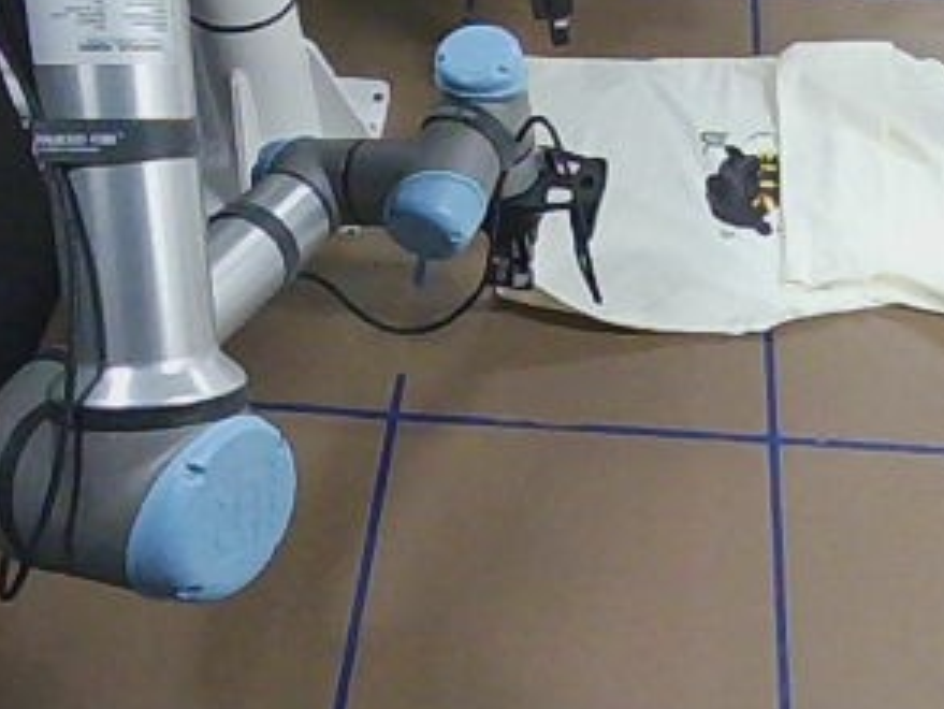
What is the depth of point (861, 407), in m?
1.26
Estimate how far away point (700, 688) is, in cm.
107.9
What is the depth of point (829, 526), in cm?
118.1
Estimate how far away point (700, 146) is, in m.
1.49
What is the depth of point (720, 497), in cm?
119.6
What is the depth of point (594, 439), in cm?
123.1
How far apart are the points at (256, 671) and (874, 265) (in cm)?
80.2
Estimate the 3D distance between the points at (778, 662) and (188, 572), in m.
0.59
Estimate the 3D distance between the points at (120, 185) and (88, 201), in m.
0.02
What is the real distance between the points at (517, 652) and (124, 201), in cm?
58.3
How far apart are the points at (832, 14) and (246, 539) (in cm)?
128.2
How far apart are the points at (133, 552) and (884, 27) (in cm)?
135.3
